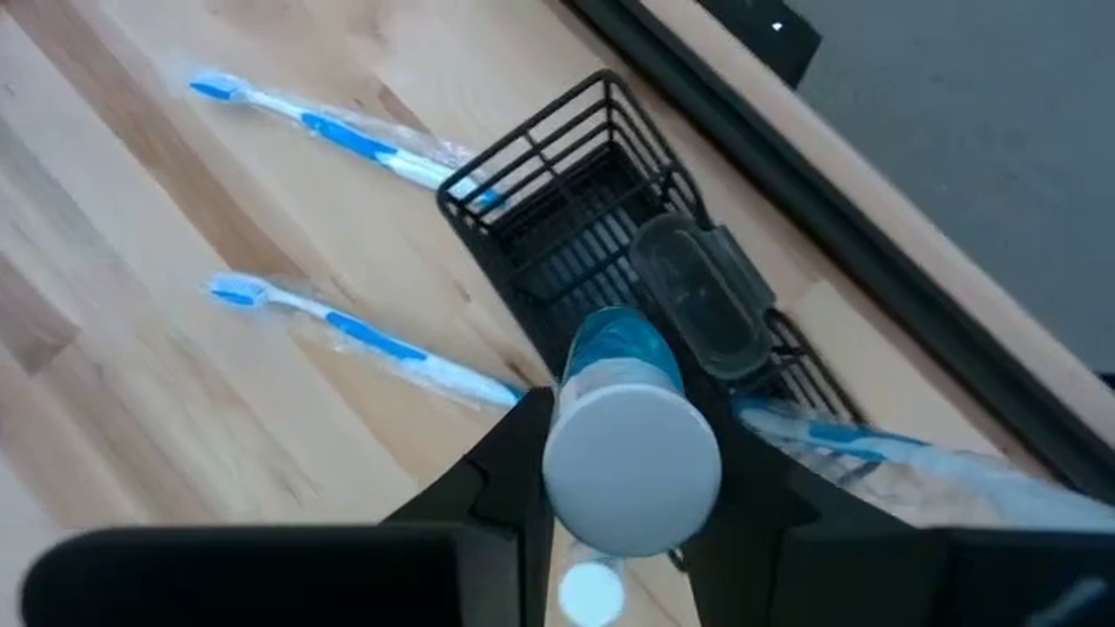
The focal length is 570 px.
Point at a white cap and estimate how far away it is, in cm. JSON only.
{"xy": [633, 453], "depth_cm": 7.1}
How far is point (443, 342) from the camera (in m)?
0.29
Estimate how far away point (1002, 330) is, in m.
0.24
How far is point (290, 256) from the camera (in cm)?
30.4
